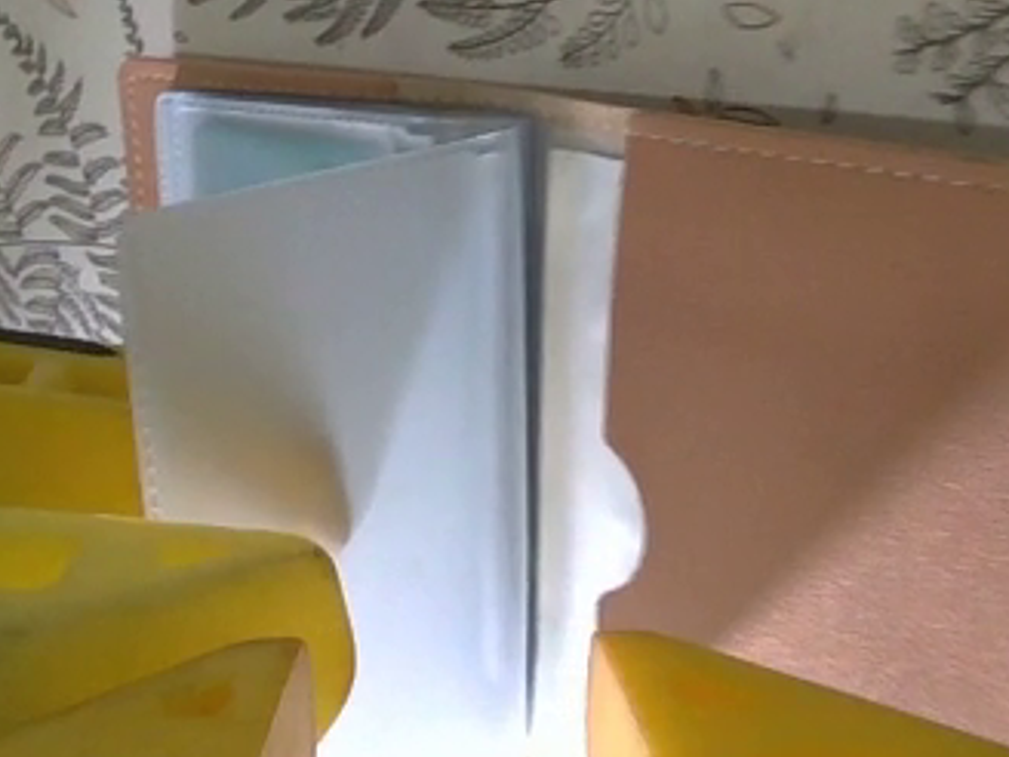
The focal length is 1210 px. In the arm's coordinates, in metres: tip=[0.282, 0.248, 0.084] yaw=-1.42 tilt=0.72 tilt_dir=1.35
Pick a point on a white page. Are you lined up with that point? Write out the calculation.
White page: pixel (336, 364)
Spot straight below the gripper: (750, 479)
Error right in the picture ≈ -0.032 m
Error up in the picture ≈ 0.016 m
Picture right, in the arm's axes = (cos(yaw), sin(yaw)) = (cos(-1.42), sin(-1.42)) = (0.150, -0.989)
Picture up, in the arm's axes = (-sin(yaw), cos(yaw)) = (0.989, 0.150)
Move = error right · picture right + error up · picture up = -0.032 · (0.150, -0.989) + 0.016 · (0.989, 0.150) = (0.011, 0.034) m
Goal = tip + move = (0.282, 0.248) + (0.011, 0.034) = (0.293, 0.282) m
Length of the move = √(0.011² + 0.034²) = 0.036 m
Lined up (within 0.02 m)? 0.036 ≥ 0.02, so no
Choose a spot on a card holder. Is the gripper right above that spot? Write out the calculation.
Card holder: pixel (872, 426)
Spot straight below the gripper: (750, 479)
Error right in the picture ≈ 0.014 m
Error up in the picture ≈ 0.010 m
Picture right, in the arm's axes = (cos(yaw), sin(yaw)) = (cos(-1.42), sin(-1.42)) = (0.150, -0.989)
Picture up, in the arm's axes = (-sin(yaw), cos(yaw)) = (0.989, 0.150)
Move = error right · picture right + error up · picture up = 0.014 · (0.150, -0.989) + 0.010 · (0.989, 0.150) = (0.012, -0.012) m
Goal = tip + move = (0.282, 0.248) + (0.012, -0.012) = (0.294, 0.236) m
Length of the move = √(0.012² + (-0.012)²) = 0.017 m
Lined up (within 0.02 m)? 0.017 < 0.02, so yes
